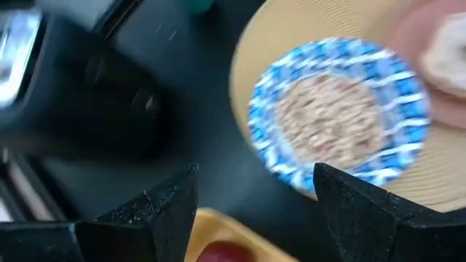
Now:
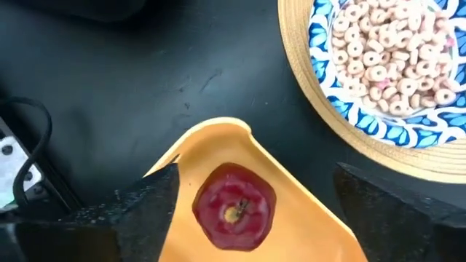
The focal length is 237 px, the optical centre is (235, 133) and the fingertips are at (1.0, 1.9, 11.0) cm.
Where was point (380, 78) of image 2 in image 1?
[320, 143]
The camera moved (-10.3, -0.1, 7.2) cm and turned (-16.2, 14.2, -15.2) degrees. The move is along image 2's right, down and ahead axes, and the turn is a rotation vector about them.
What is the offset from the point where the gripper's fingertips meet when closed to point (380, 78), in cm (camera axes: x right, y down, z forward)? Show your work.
Same point in image 1: (320, 143)
Lens distortion: small
With the camera's turn undone = (320, 143) rotated by (16.2, -14.2, 15.2) degrees = (263, 90)
Parallax in x = 263 - 380 = -117 px
Pixels from centre = 263 - 235 = 28 px
Depth = (focal length · move right - pixels from centre · move ahead) / parallax = (237 · (-10.3) - 28 · 7.2) / (-117) = (-2441.1 - 201.6) / (-117) = -2642.7 / (-117) = 22.6 cm
Right of the camera ≈ 14.0 cm
Down from the camera ≈ -5.2 cm
From the fingertips = (right, down, depth) - fingertips = (14.0, -5.2, 22.6) - (1.0, 1.9, 11.0) = (13.0, -7.1, 11.6) cm
Would the fingertips close on that exact spot? no
